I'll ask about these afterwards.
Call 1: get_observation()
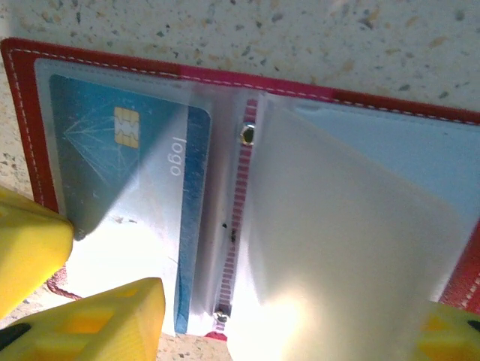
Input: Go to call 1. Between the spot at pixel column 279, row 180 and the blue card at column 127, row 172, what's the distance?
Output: 5.0 cm.
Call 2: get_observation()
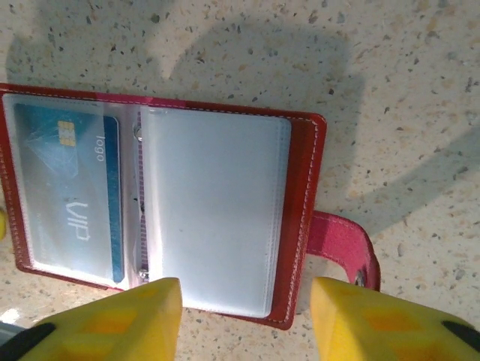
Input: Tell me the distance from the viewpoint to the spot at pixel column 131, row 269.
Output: 14.6 cm.
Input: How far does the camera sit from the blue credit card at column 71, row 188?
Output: 14.0 cm.
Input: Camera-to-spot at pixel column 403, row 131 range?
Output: 11.3 cm.
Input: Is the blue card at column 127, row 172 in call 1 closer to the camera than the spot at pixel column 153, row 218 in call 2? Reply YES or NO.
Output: YES.
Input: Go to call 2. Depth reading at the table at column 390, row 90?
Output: 11.0 cm.
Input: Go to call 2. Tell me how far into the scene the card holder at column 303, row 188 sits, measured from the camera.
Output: 12.0 cm.
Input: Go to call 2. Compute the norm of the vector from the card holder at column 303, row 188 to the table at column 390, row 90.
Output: 4.9 cm.
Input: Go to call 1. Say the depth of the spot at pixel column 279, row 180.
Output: 9.0 cm.
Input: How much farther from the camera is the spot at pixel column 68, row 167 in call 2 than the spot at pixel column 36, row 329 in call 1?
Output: 7.6 cm.
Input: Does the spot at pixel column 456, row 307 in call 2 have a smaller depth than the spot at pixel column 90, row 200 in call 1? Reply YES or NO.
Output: NO.
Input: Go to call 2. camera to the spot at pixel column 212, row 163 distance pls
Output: 12.2 cm.
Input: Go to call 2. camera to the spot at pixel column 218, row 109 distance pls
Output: 12.1 cm.
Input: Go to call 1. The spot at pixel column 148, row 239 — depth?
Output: 10.6 cm.
